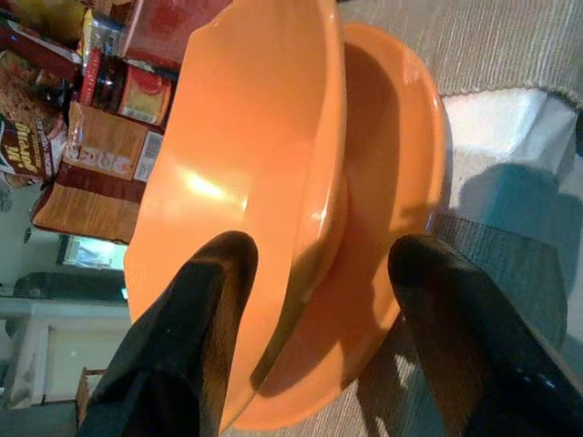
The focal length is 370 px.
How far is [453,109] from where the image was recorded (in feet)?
0.43

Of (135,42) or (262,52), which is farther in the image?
(135,42)

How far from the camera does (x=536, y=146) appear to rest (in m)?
0.12

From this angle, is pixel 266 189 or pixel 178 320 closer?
pixel 178 320

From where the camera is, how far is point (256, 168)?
0.22 metres

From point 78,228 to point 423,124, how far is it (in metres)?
0.45

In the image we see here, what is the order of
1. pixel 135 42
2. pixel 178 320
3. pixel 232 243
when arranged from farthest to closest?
pixel 135 42, pixel 232 243, pixel 178 320

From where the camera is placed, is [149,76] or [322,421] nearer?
[322,421]

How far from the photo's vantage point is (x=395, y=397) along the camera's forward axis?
12.8 cm

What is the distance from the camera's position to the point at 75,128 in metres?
0.41

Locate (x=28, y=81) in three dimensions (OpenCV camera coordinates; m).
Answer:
(-0.274, -0.142, 0.383)

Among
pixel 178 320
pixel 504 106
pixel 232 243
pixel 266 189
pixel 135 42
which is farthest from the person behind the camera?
pixel 135 42

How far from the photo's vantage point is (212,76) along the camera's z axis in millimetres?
204

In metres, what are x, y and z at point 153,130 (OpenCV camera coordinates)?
(-0.170, -0.106, 0.451)

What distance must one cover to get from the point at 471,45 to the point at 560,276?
10.4 cm

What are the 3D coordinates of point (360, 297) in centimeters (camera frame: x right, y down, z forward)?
(2.3, 2.8, 13.1)

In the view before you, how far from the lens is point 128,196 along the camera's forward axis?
463mm

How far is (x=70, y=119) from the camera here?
0.41m

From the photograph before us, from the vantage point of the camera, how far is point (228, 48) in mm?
188

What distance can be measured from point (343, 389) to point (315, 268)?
0.07m

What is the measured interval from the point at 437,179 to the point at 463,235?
0.066 ft

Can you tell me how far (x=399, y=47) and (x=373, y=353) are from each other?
0.364 ft

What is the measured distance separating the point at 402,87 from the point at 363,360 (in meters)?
0.10
